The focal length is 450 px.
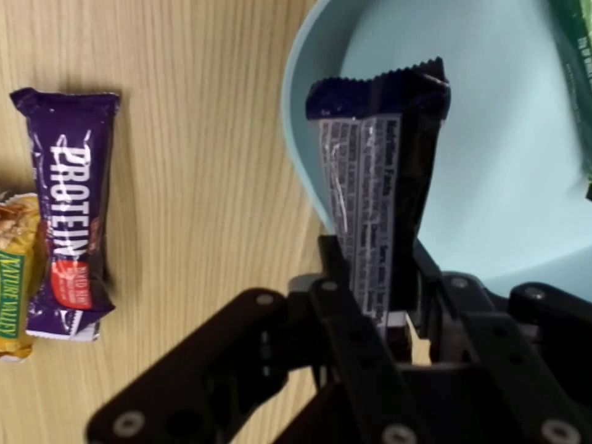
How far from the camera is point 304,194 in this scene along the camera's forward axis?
0.24m

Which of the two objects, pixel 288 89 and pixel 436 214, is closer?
pixel 288 89

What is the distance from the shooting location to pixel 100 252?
0.26 meters

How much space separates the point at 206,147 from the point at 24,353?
190 mm

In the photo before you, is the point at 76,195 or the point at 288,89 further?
the point at 76,195

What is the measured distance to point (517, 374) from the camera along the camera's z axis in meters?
0.08

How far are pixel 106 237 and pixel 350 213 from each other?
0.585ft

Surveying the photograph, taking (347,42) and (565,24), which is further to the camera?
(347,42)

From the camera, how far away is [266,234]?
252mm

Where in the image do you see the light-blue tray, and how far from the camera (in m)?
(505,185), 0.224 m

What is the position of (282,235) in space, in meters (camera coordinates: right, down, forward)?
(-0.008, 0.008, 0.251)

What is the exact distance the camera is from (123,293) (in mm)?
281

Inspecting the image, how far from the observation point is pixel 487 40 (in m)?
0.20

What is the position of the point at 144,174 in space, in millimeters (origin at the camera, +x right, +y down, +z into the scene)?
(-83, -26, 243)

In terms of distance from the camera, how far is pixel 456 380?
0.09m

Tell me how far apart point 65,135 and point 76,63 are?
0.124 ft

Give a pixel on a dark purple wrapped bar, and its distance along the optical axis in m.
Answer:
[378,191], 0.138 m

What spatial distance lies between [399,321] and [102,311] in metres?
0.18

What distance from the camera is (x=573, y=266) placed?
23.2 cm
